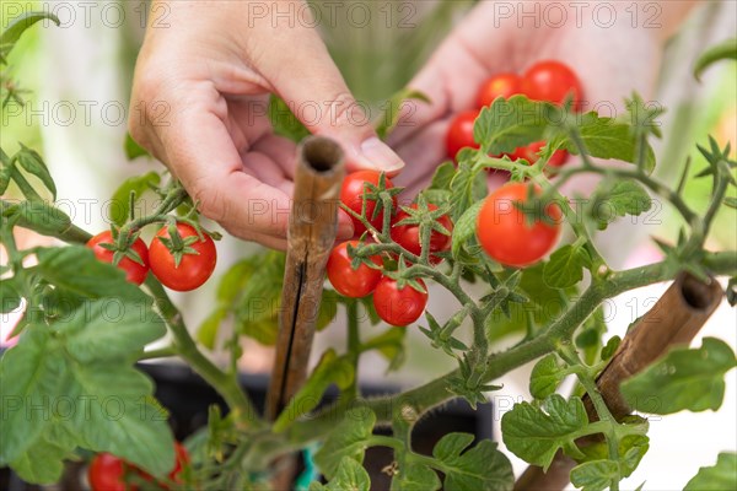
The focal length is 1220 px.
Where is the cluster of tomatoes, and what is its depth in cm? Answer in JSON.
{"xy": [372, 278], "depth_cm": 46.1}
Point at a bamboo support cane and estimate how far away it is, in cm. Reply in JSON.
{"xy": [305, 264], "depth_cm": 44.0}
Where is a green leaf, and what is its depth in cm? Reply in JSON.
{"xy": [86, 275], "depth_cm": 40.6}
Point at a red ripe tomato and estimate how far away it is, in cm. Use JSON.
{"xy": [515, 227], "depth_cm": 36.9}
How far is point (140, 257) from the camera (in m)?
0.465
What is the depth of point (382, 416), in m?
0.528
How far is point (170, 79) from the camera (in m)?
0.520
